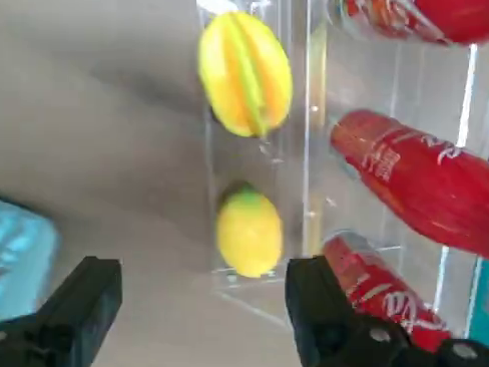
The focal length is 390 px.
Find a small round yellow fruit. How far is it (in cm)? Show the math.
Position in the image: (250, 233)
Opposite edges: (215, 231), (283, 231)
Size in the image = 283 - 215 = 68 px
Physical size ≈ 6.0 cm
Distance = focal length × physical size / size in the image = 390 × 6.0 / 68 = 34.4 cm
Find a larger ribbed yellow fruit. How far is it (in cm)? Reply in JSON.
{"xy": [246, 85], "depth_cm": 29.2}
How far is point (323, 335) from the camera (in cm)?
9.7
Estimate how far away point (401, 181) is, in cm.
21.0
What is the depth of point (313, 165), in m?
0.394
